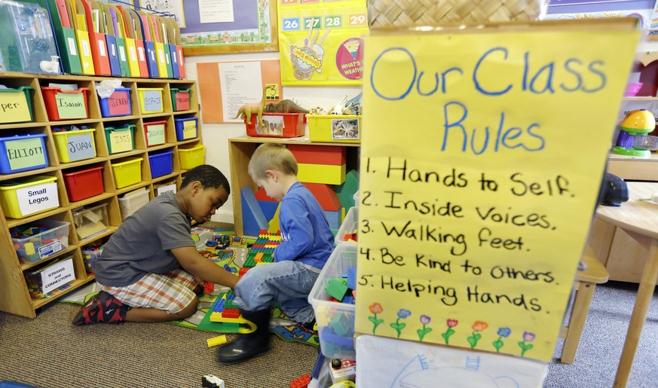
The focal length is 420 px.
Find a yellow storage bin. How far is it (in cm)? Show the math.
Position in the image: (335, 128)
Edge pixels: (308, 126), (360, 129)
Size in pixels = √((360 - 308)² + (129 - 126)²) = 52 px
Real size ≈ 21.8 cm
Depth = focal length · real size / size in pixels = 420 · 21.8 / 52 = 176.1 cm
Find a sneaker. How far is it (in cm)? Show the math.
Position in the image: (102, 310)
Edge pixels: (73, 318), (129, 306)
Size in pixels = √((129 - 73)² + (318 - 306)²) = 57 px
Real size ≈ 18.7 cm
Depth = focal length · real size / size in pixels = 420 · 18.7 / 57 = 137.8 cm
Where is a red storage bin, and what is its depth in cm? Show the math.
Position in the image: (276, 125)
Edge pixels: (246, 126), (303, 123)
Size in pixels = √((303 - 246)² + (126 - 123)²) = 57 px
Real size ≈ 25.5 cm
Depth = focal length · real size / size in pixels = 420 · 25.5 / 57 = 187.9 cm
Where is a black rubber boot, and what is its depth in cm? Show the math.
Position in the image: (248, 340)
Edge pixels: (227, 363), (269, 309)
Size in pixels = √((269 - 227)² + (363 - 309)²) = 68 px
Real size ≈ 20.5 cm
Depth = focal length · real size / size in pixels = 420 · 20.5 / 68 = 126.6 cm
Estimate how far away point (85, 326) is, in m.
1.38
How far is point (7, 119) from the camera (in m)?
1.32
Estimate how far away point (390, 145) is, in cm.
62.5
